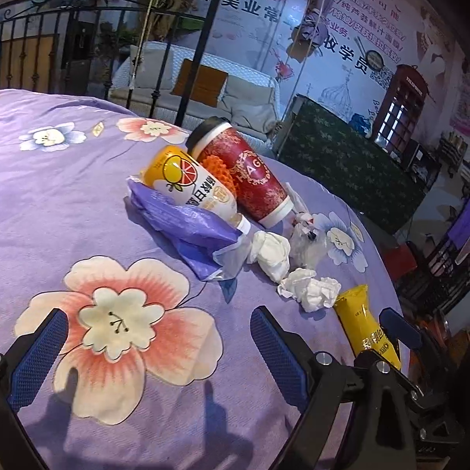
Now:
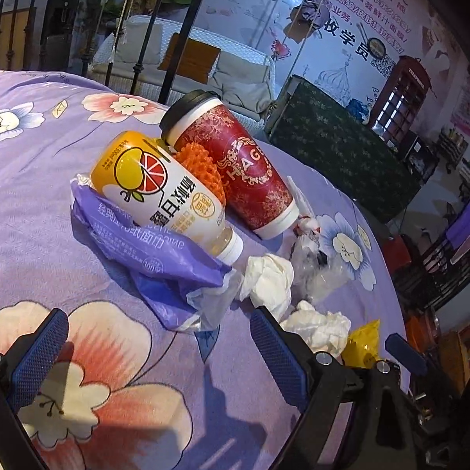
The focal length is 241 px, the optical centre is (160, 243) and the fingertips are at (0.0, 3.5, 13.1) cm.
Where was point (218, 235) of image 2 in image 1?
[233, 215]
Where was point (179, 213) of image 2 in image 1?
[205, 199]
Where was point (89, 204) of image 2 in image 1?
[144, 192]
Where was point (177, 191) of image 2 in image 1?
[204, 184]
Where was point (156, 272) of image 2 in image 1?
[193, 234]
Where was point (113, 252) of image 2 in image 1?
[162, 224]
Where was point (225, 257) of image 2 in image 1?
[239, 227]
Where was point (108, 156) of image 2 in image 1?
[158, 160]
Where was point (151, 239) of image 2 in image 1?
[189, 212]
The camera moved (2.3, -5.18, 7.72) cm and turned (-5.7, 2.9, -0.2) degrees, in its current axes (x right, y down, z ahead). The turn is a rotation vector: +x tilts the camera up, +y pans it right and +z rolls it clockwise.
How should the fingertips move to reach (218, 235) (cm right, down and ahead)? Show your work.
Match in image 1: (233, 215)
Lens distortion: small
With the camera's turn undone = (233, 215) rotated by (5.7, -2.9, 0.2) degrees = (221, 191)
Parallax in y = 191 − 235 = -44 px
Pixels from centre = 191 − 243 = -52 px
Depth = (focal length × move down − pixels from centre × move ahead) / parallax = (241 × (-5.18) − (-52) × 7.72) / (-44) = (-1248.38 − (-401.44)) / (-44) = -846.94 / (-44) = 19.2 cm
Right of the camera ≈ 4.8 cm
Down from the camera ≈ -0.7 cm
From the fingertips = (right, down, depth) − fingertips = (4.8, -0.7, 19.2) − (0.0, 3.5, 13.1) = (4.8, -4.2, 6.1) cm
Is that point where the fingertips would close? no
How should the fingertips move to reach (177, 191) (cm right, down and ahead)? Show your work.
Match in image 1: (204, 184)
Lens distortion: too large to triangulate
Estimated depth ≈ 17.0 cm
Right of the camera = (x − centre x) × depth / focal length = (177 − 160) × 17.0 / 241 = 1.2 cm
Down from the camera = (y − centre y) × depth / focal length = (191 − 243) × 17.0 / 241 = -3.7 cm
From the fingertips = (right, down, depth) − fingertips = (1.2, -3.7, 17.0) − (0.0, 3.5, 13.1) = (1.2, -7.2, 3.9) cm
Is that point where the fingertips would close? no
